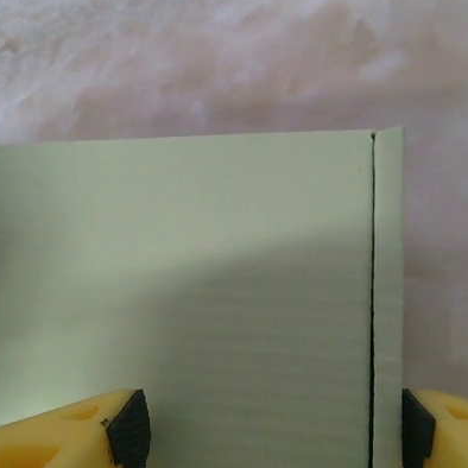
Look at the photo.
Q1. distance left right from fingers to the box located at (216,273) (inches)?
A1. left: 0.5

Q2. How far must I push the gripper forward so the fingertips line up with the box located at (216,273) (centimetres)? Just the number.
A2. 1.9

